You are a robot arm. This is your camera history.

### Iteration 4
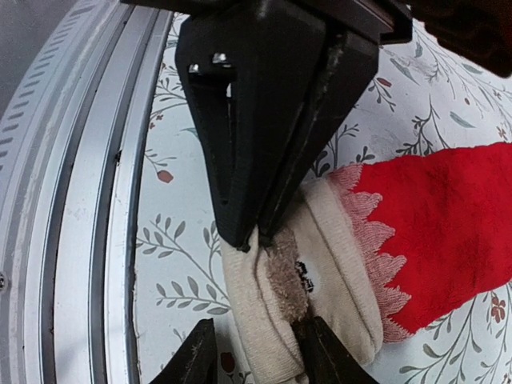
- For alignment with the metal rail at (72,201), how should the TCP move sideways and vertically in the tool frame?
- 9.4 cm to the left, then 3.2 cm up.

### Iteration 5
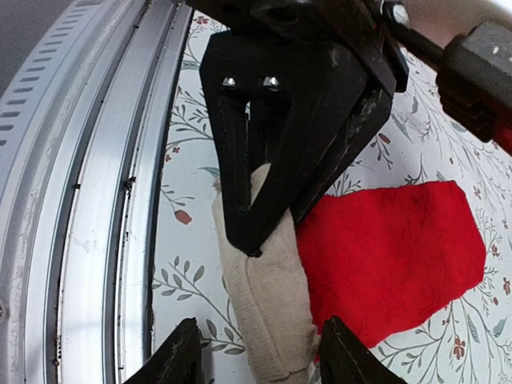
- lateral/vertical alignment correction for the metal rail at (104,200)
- 7.6 cm to the left, then 3.2 cm up.

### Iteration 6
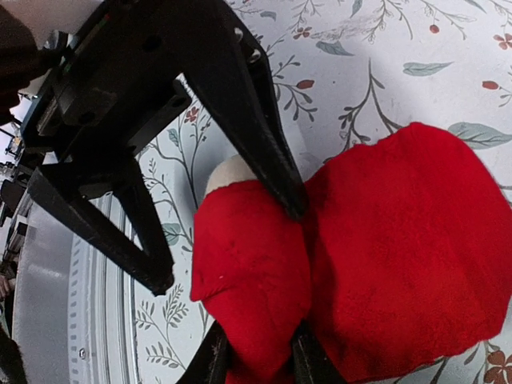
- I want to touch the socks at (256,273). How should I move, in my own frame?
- 0.2 cm to the left, then 2.9 cm up, then 0.1 cm forward.

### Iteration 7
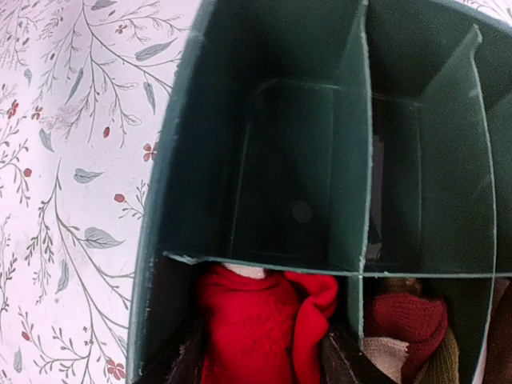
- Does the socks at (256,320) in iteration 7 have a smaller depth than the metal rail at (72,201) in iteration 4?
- Yes.
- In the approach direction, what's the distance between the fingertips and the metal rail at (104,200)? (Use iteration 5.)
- Around 4.4 cm.
